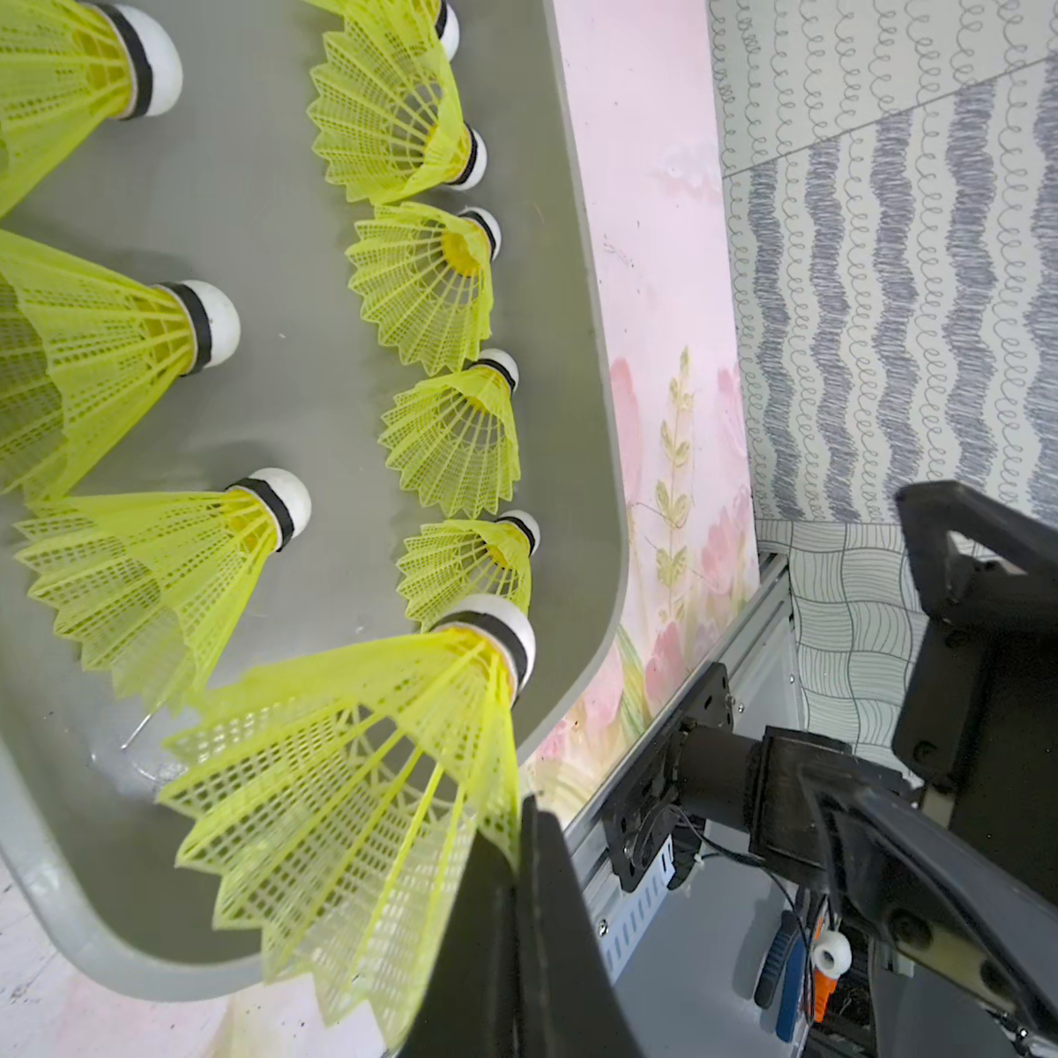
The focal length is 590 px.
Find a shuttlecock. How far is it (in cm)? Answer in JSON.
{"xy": [18, 358], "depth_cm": 17.0}
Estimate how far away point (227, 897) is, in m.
0.11
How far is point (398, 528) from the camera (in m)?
0.27
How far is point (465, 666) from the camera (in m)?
0.12
